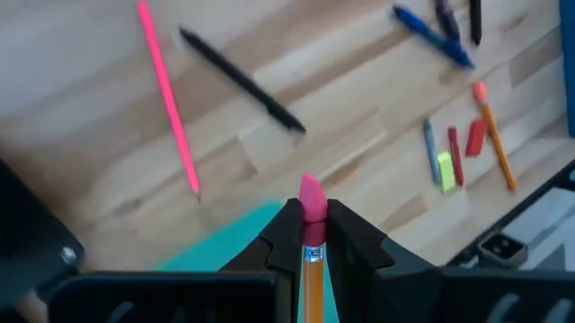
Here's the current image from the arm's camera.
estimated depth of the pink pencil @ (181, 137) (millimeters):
263
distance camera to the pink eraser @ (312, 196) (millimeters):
103
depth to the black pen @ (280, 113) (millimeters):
288
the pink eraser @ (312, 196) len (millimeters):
17
